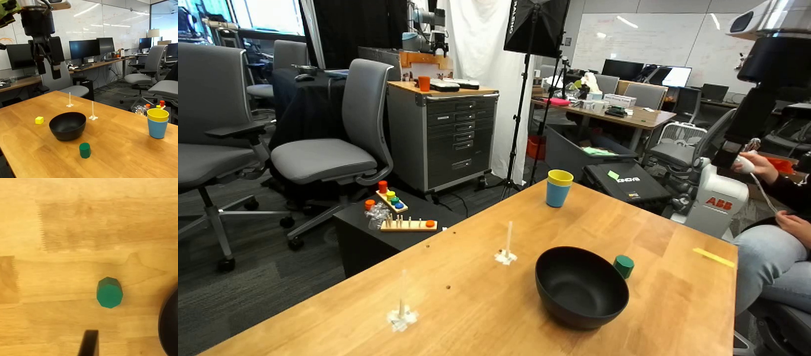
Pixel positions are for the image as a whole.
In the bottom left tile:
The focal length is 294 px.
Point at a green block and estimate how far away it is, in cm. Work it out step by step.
Pixel: (109, 294)
Opposite edges: (110, 277), (110, 308)
Span in pixels = 308 - 277 = 31 px
Actual span ≈ 4.9 cm
Distance from the camera = focal length × actual span / span in pixels = 294 × 4.9 / 31 = 46.5 cm
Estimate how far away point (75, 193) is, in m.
0.414
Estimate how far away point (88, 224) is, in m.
0.431
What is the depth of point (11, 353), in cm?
50.8
